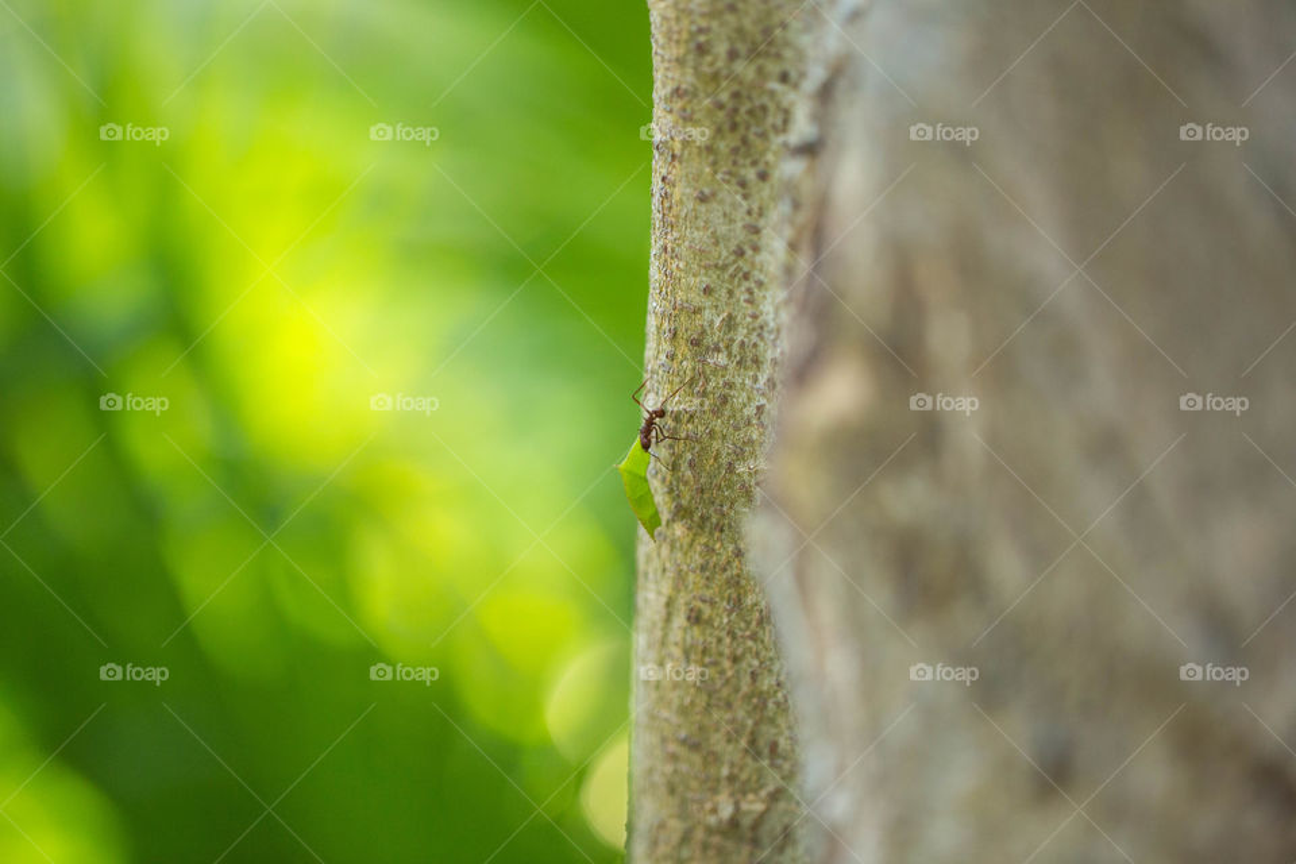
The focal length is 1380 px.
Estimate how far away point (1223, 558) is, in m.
0.113
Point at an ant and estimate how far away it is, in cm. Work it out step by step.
Location: (652, 421)
Edges: (647, 380), (655, 456)
Size in the image = √((655 − 647)² + (456 − 380)²) = 76 px
True size ≈ 1.1 cm
Depth = focal length × true size / size in the image = 1380 × 1.1 / 76 = 20.0 cm
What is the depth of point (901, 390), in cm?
11.2
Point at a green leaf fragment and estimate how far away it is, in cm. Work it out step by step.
Location: (640, 488)
Edges: (631, 444), (651, 536)
Size in the image = √((651 − 631)² + (536 − 444)²) = 94 px
True size ≈ 1.3 cm
Depth = focal length × true size / size in the image = 1380 × 1.3 / 94 = 19.1 cm
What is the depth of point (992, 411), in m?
0.111
